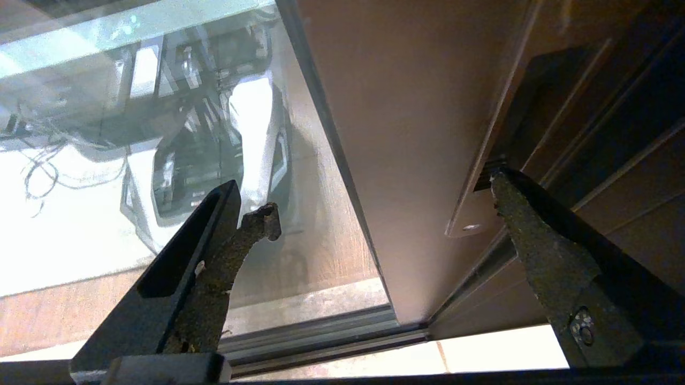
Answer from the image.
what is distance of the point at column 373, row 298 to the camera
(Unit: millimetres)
approx. 1014 mm
